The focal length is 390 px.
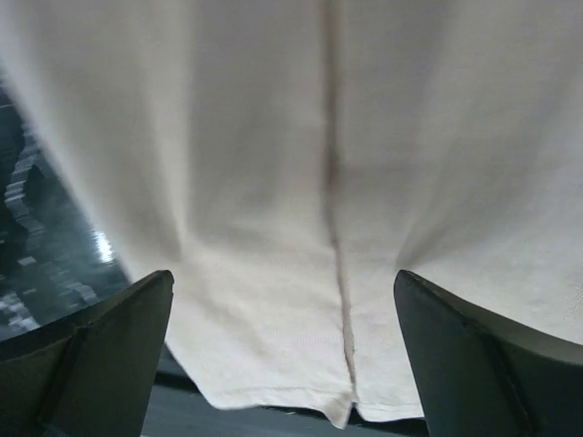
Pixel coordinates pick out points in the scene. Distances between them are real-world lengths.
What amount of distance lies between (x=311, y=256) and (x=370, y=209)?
31 mm

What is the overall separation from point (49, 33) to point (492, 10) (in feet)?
0.384

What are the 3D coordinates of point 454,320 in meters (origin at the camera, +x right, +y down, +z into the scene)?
(0.042, 0.026, 0.098)

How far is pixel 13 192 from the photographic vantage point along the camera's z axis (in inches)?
6.12

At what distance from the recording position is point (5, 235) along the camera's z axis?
0.175 metres

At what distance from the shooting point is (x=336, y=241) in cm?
14.8

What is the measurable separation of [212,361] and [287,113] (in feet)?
0.500

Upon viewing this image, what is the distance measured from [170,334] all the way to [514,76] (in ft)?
0.608

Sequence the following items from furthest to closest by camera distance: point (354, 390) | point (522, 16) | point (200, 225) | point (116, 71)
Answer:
point (354, 390) → point (200, 225) → point (116, 71) → point (522, 16)

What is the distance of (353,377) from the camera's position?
207mm

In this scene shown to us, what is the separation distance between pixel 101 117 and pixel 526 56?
12.6 centimetres

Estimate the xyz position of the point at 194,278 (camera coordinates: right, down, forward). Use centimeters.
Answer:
(-4.3, 2.7, 17.2)

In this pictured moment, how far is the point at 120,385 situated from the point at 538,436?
0.096 m

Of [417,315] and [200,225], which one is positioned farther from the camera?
[200,225]

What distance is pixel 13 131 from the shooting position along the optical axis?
0.135 m

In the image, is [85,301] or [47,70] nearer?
[47,70]

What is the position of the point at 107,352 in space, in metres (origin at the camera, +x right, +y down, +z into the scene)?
(-0.046, 0.033, 0.095)

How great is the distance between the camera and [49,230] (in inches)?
6.66

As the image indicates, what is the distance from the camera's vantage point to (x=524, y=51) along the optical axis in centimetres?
10.0

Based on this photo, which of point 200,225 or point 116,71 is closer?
point 116,71

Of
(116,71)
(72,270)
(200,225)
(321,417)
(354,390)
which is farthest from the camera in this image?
(321,417)

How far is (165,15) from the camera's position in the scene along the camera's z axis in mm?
103

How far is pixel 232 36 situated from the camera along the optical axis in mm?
105
